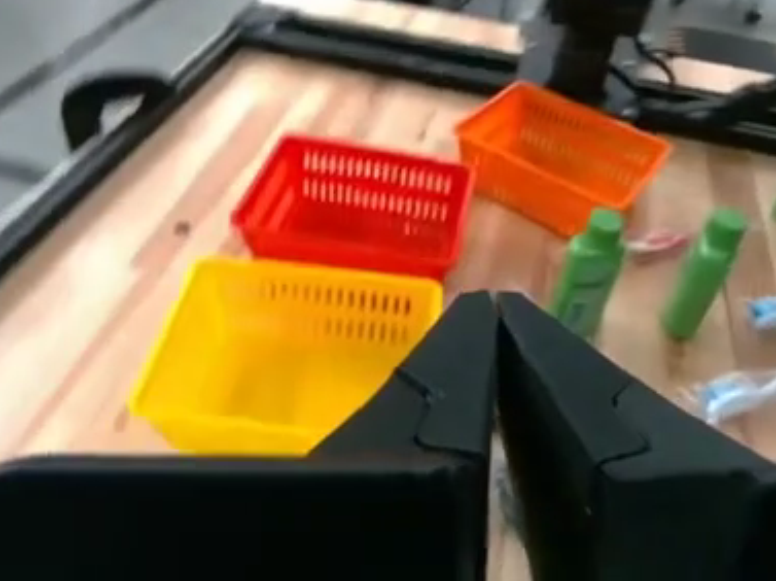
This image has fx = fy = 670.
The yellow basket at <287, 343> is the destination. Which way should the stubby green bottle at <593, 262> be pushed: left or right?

Left.

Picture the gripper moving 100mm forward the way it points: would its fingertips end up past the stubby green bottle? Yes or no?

No.

